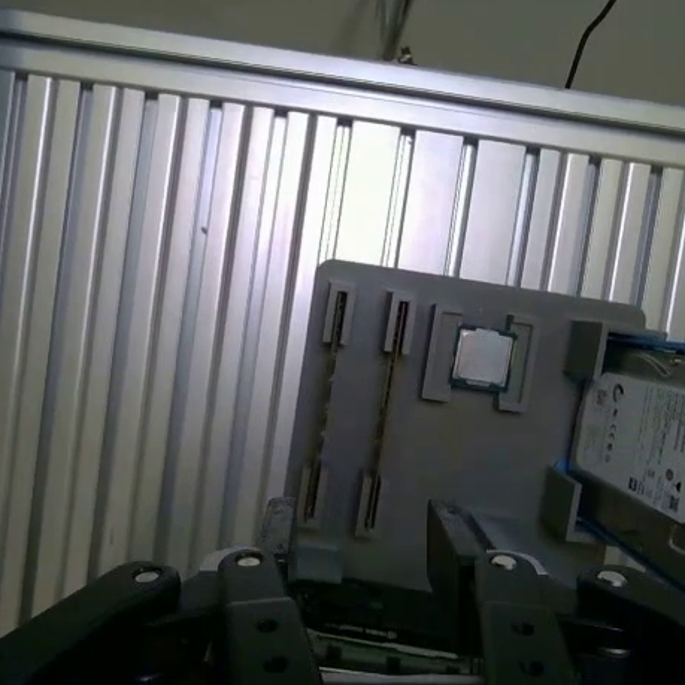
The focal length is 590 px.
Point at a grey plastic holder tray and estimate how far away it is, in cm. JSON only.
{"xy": [479, 449], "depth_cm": 36.4}
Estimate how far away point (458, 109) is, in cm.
36.2
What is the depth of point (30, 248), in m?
0.362
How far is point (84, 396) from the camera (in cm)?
36.6
